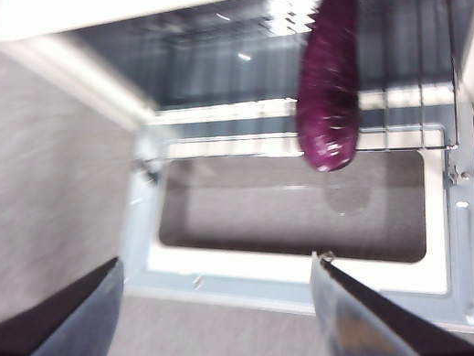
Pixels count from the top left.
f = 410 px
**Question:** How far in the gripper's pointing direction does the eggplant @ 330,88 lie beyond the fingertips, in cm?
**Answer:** 14.9 cm from the fingertips.

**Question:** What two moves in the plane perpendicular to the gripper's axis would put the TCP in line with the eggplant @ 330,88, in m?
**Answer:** Move 0.069 m to the right and 0.037 m up.

